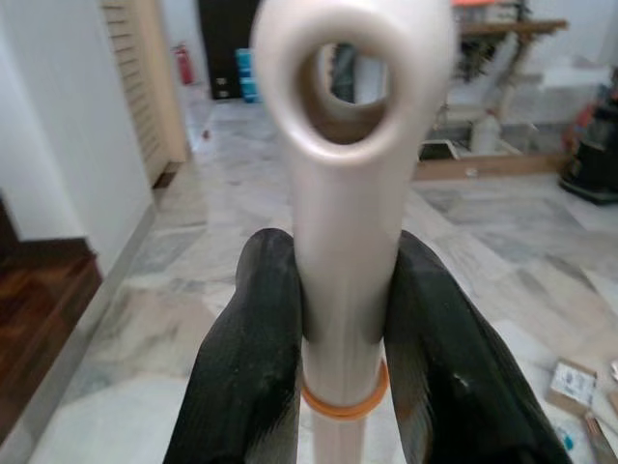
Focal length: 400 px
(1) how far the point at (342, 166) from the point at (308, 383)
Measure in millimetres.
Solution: about 65 mm
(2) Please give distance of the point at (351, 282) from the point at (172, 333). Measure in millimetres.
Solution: about 1147 mm
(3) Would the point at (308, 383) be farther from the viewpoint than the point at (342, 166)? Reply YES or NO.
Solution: YES
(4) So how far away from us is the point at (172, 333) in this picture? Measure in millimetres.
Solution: about 1111 mm
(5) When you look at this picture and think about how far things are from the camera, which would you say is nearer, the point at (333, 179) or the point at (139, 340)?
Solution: the point at (333, 179)
